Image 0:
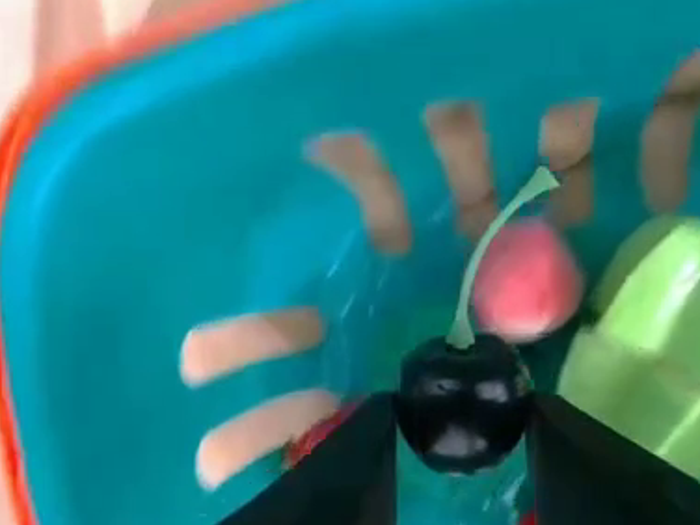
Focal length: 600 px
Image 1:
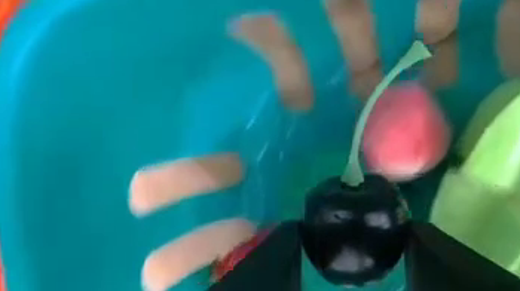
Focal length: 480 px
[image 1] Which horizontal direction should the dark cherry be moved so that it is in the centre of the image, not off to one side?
Left.
